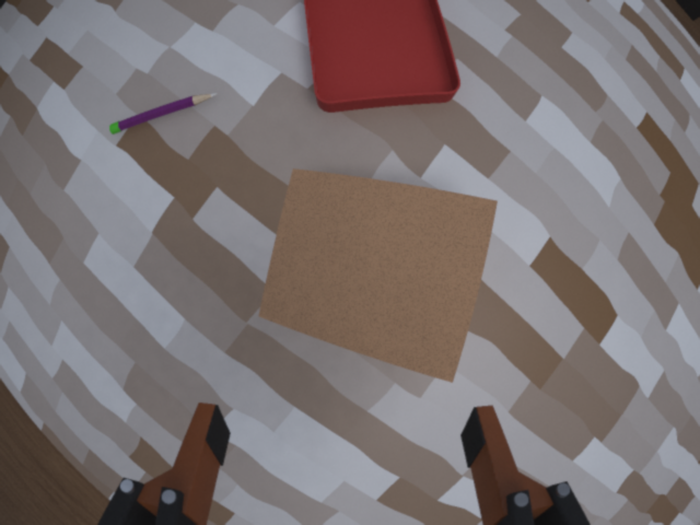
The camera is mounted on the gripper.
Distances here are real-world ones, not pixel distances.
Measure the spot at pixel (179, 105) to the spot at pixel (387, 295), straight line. 0.226 m
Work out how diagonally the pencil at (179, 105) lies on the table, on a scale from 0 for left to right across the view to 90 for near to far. 10°
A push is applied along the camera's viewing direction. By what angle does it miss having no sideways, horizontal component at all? 2°
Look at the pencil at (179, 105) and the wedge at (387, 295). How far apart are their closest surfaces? 0.094 m
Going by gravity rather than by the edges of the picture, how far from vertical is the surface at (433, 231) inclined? 67°
